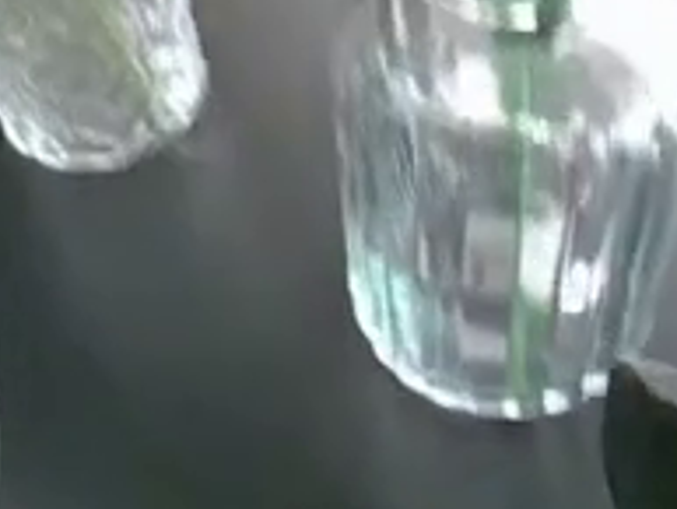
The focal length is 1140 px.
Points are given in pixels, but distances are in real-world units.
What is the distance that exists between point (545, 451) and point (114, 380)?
0.291 feet

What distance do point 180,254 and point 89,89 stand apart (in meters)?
0.043

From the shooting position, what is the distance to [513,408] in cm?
21.8

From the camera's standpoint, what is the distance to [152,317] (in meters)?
0.248

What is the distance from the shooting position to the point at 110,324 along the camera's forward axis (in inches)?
9.74

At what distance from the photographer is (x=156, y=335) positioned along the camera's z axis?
246 mm

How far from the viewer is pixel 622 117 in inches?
6.52

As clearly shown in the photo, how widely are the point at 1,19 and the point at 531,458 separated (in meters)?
0.141

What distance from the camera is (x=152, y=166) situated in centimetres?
27.4

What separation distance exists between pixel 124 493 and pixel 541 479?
8.1 cm

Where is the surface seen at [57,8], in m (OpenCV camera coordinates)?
(-0.060, -0.052, 0.234)

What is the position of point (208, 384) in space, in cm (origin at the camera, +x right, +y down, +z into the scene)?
(-2.8, 2.7, 23.8)

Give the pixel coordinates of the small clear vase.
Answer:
(520,180)

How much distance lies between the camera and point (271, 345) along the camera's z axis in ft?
0.796

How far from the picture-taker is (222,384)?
0.238m
